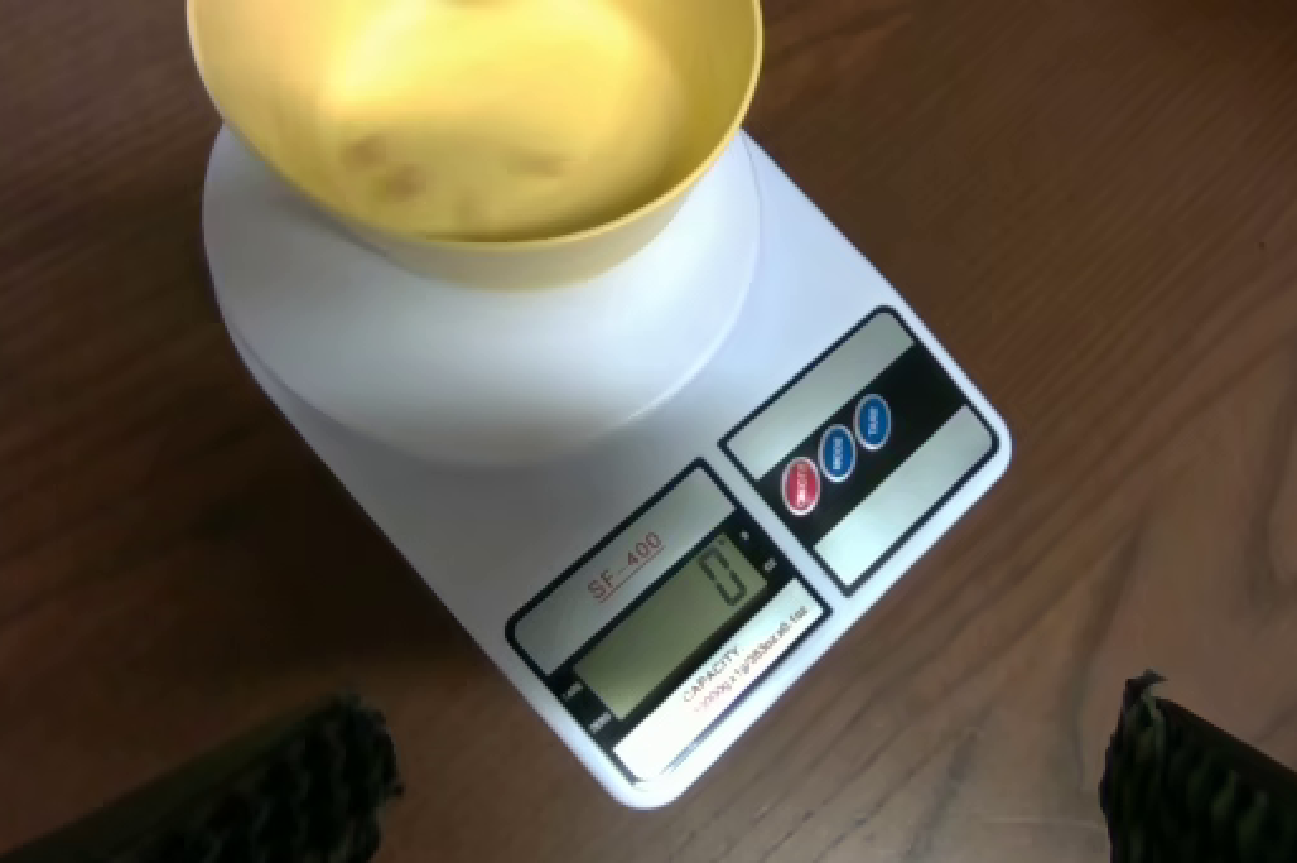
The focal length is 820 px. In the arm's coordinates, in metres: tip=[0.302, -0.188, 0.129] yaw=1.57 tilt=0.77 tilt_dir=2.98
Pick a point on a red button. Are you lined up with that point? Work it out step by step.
Red button: pixel (803, 480)
Where the gripper would land if lowered vertically: (681, 726)
Error right in the image ≈ 0.031 m
Error up in the image ≈ 0.065 m
Image right, in the arm's axes = (cos(yaw), sin(yaw)) = (cos(1.57), sin(1.57)) = (0.001, 1.000)
Image up, in the arm's axes = (-sin(yaw), cos(yaw)) = (-1.000, 0.001)
Move = error right · image right + error up · image up = 0.031 · (0.001, 1.000) + 0.065 · (-1.000, 0.001) = (-0.065, 0.031) m
Goal = tip + move = (0.302, -0.188) + (-0.065, 0.031) = (0.237, -0.157) m
Distance to move = √((-0.065)² + 0.031²) = 0.072 m
Lined up (within 0.02 m)? 0.072 ≥ 0.02, so no
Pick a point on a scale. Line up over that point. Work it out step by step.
Scale: pixel (662, 452)
Where the gripper would land if lowered vertically: (681, 726)
Error right in the image ≈ -0.008 m
Error up in the image ≈ 0.070 m
Image right, in the arm's axes = (cos(yaw), sin(yaw)) = (cos(1.57), sin(1.57)) = (0.001, 1.000)
Image up, in the arm's axes = (-sin(yaw), cos(yaw)) = (-1.000, 0.001)
Move = error right · image right + error up · image up = -0.008 · (0.001, 1.000) + 0.070 · (-1.000, 0.001) = (-0.070, -0.008) m
Goal = tip + move = (0.302, -0.188) + (-0.070, -0.008) = (0.232, -0.196) m
Distance to move = √((-0.070)² + (-0.008)²) = 0.070 m
Lined up already (within 0.02 m)? 0.070 ≥ 0.02, so no
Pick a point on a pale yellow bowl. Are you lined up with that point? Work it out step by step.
Pale yellow bowl: pixel (500, 129)
Where the gripper would land if lowered vertically: (681, 726)
Error right in the image ≈ -0.054 m
Error up in the image ≈ 0.148 m
Image right, in the arm's axes = (cos(yaw), sin(yaw)) = (cos(1.57), sin(1.57)) = (0.001, 1.000)
Image up, in the arm's axes = (-sin(yaw), cos(yaw)) = (-1.000, 0.001)
Move = error right · image right + error up · image up = -0.054 · (0.001, 1.000) + 0.148 · (-1.000, 0.001) = (-0.148, -0.054) m
Goal = tip + move = (0.302, -0.188) + (-0.148, -0.054) = (0.154, -0.242) m
Distance to move = √((-0.148)² + (-0.054)²) = 0.158 m
Lined up (within 0.02 m)? 0.158 ≥ 0.02, so no
